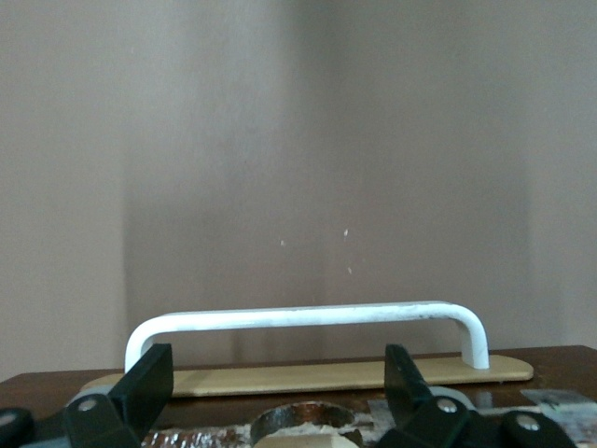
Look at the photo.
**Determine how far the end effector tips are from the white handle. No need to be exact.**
The distance separating the white handle from the fingertips is 3 cm.

